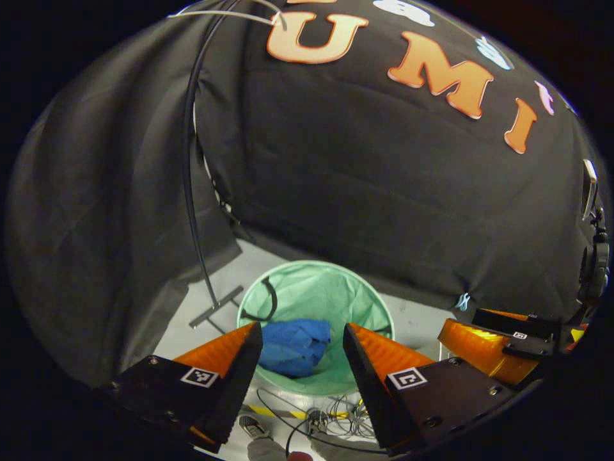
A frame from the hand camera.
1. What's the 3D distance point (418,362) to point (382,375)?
1.1 in
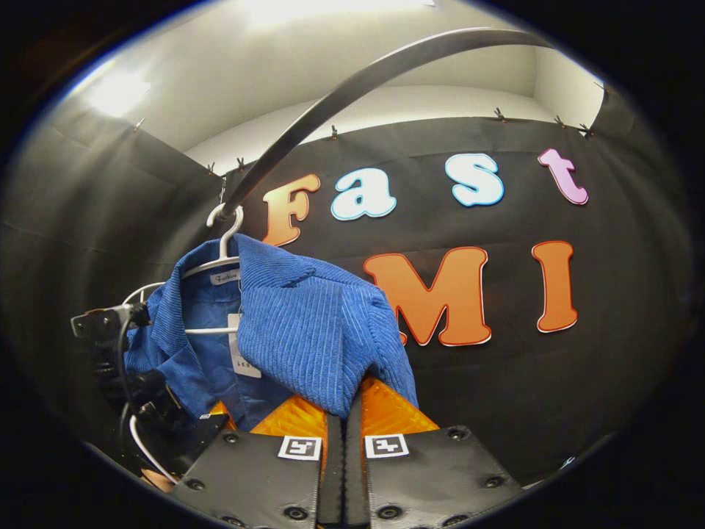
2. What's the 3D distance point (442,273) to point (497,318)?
8.4 in
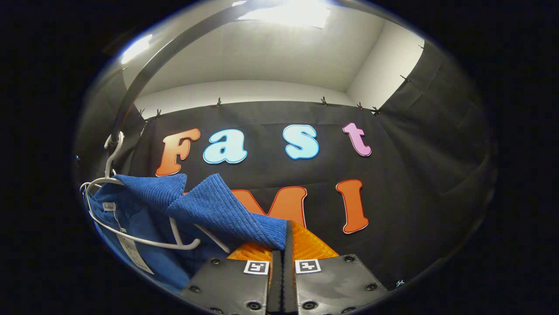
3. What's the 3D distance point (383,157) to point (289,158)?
26.1 in
